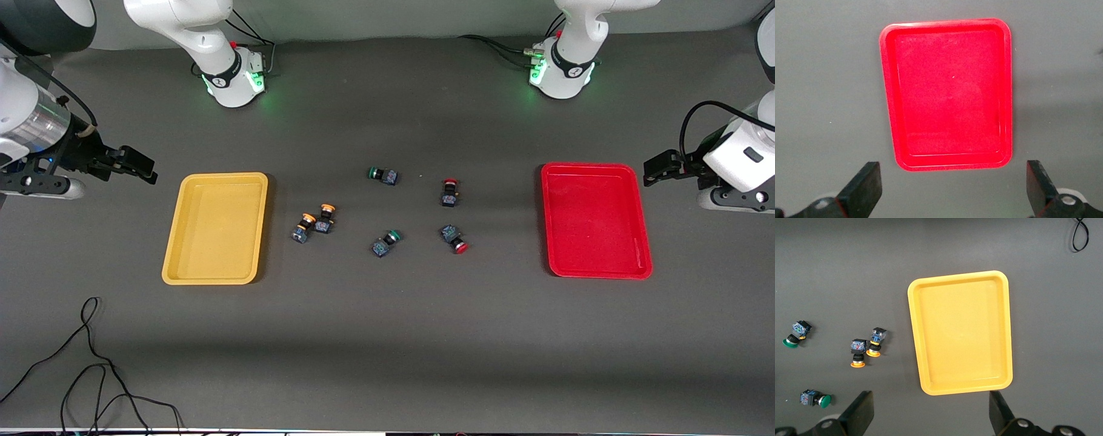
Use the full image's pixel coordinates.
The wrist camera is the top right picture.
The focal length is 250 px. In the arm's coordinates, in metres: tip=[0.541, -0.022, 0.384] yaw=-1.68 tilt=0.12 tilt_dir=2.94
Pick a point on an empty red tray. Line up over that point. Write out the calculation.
Empty red tray: pixel (948, 93)
Going straight down, the gripper lands at: (967, 74)
Gap right in the image ≈ -0.042 m
Gap up in the image ≈ -0.041 m
Image right, in the arm's axes = (cos(yaw), sin(yaw)) = (cos(-1.68), sin(-1.68)) = (-0.109, -0.994)
Image up, in the arm's axes = (-sin(yaw), cos(yaw)) = (0.994, -0.109)
Move = gap right × image right + gap up × image up = -0.042 × (-0.109, -0.994) + (-0.041) × (0.994, -0.109) = (-0.036, 0.046) m
Goal = tip + move = (0.541, -0.022) + (-0.036, 0.046) = (0.505, 0.024) m
Distance to move = √((-0.036)² + 0.046²) = 0.058 m
Lined up before the move (within 0.02 m)? 0.058 ≥ 0.02, so no
